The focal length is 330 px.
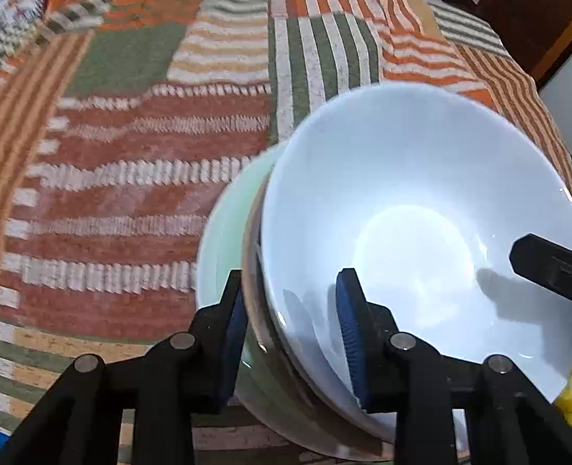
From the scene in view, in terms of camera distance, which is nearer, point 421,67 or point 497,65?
point 421,67

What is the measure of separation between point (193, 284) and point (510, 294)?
0.549 ft

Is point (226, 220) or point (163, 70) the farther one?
point (163, 70)

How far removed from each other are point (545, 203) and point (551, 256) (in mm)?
34

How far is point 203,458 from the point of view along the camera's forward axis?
133 millimetres

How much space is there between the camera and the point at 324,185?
0.408 feet

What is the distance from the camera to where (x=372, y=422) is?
0.08 metres

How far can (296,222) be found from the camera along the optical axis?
11.0cm

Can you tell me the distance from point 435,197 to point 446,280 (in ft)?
0.14

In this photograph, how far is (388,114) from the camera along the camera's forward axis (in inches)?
5.07

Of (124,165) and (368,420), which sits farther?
(124,165)

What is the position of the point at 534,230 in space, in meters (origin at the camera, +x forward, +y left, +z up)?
(0.127, -0.120, -0.003)

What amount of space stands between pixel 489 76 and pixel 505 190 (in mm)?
244

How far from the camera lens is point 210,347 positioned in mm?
81

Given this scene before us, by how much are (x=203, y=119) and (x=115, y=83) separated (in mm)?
99

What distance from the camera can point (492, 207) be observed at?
141mm

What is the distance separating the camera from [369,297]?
0.14 meters

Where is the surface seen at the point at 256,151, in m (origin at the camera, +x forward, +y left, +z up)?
(0.210, 0.020, 0.053)

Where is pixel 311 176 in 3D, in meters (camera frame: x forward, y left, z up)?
(0.117, -0.009, 0.020)

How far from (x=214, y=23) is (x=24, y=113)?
0.20 meters

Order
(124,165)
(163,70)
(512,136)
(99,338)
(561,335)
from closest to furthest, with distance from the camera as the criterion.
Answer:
(561,335) → (512,136) → (99,338) → (124,165) → (163,70)

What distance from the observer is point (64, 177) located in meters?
0.20

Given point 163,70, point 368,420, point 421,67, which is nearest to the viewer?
point 368,420
